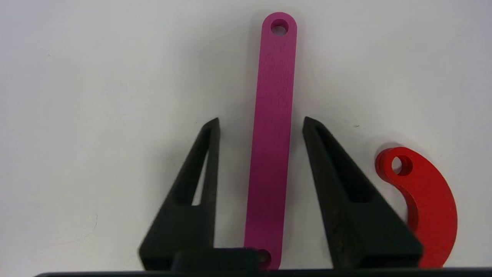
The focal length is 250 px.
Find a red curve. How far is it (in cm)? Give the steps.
Position in the image: (426, 200)
Edges: (398, 147), (448, 257)
Size in the image = sqrt((448 - 398)**2 + (257 - 147)**2) = 121 px
Physical size ~ 5.5 cm
Distance from the camera = focal length * physical size / size in the image = 250 * 5.5 / 121 = 11.4 cm
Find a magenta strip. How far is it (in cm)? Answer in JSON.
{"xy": [271, 131], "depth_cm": 12.2}
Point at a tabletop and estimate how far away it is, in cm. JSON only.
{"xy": [96, 96], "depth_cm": 13.5}
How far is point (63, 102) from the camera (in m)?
0.136
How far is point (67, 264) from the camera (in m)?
0.125
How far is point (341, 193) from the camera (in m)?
0.079
